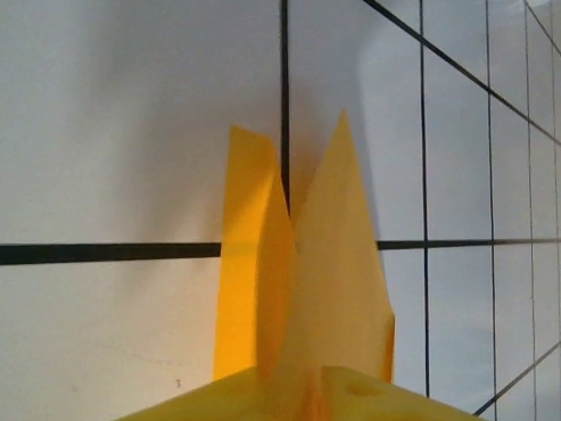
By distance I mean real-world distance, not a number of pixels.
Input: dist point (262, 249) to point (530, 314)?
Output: I get 31.1 cm.
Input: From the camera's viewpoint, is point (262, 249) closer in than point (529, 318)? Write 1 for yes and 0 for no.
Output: 1
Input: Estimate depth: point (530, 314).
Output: Close to 34.9 cm.
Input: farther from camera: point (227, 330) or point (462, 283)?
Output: Point (462, 283), it's more distant.
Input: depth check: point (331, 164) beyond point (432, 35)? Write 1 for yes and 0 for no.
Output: 0
